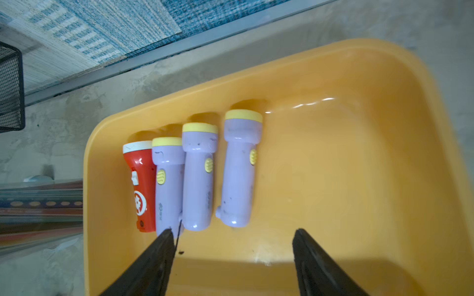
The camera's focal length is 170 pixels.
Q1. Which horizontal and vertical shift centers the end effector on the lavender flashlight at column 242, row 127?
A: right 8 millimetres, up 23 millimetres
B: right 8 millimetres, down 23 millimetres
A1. A

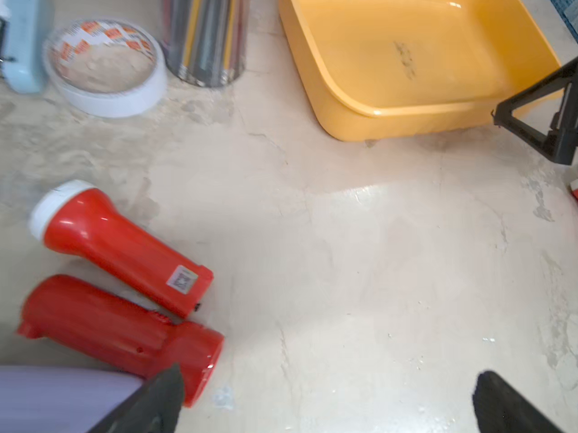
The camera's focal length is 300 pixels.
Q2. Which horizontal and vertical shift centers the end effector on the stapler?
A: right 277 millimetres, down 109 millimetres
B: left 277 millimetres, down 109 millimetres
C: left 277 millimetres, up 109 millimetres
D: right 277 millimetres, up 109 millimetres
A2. C

